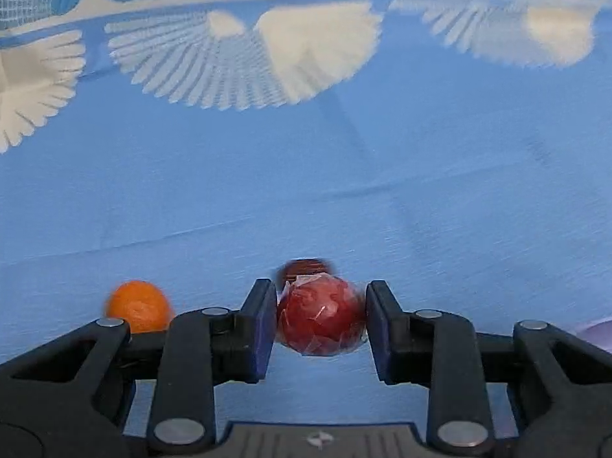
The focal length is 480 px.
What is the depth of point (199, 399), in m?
0.07
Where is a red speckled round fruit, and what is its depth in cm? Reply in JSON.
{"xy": [322, 316], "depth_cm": 13.6}
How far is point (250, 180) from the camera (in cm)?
34.1
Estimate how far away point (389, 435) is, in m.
0.06
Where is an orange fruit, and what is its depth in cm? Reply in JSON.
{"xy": [138, 301], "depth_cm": 23.7}
